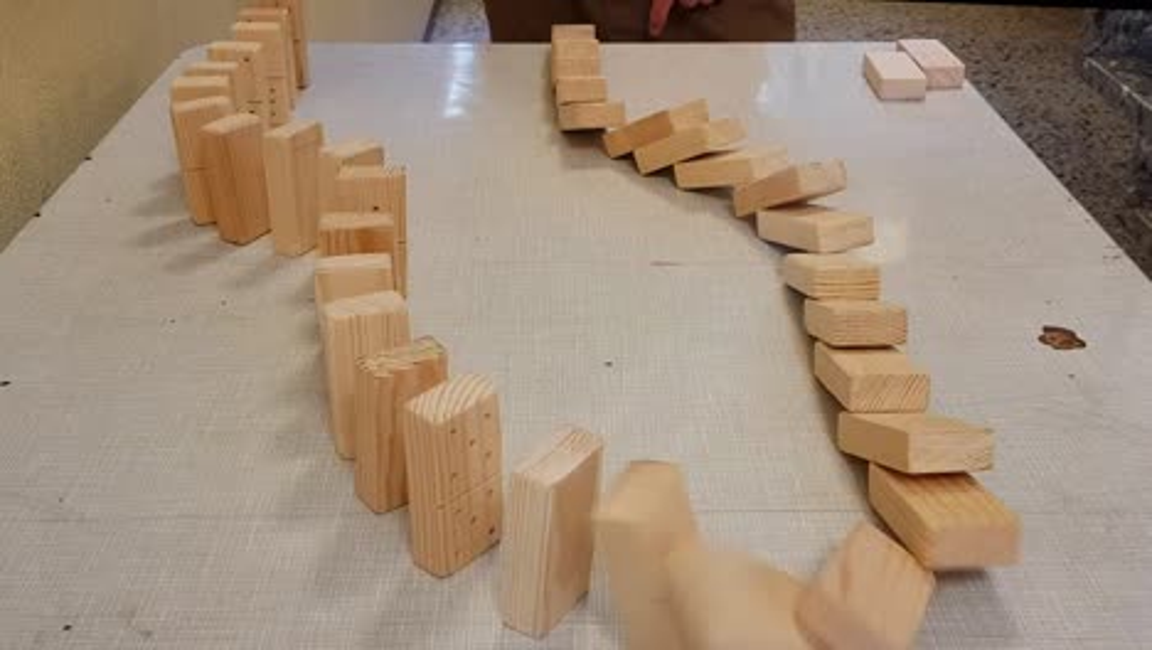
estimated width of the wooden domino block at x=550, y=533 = 0.2 feet
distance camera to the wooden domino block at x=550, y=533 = 4.2 feet
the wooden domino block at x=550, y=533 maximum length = 0.5 feet
